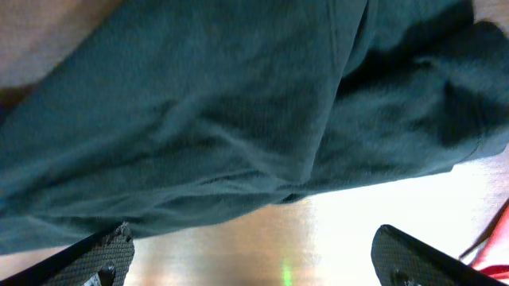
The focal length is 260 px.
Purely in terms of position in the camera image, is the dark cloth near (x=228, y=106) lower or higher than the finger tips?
Higher
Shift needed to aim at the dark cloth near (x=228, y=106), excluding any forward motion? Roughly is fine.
Left 2 centimeters and up 2 centimeters
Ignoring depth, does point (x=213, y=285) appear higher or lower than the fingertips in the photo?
Lower
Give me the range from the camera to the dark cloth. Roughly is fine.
17 centimeters
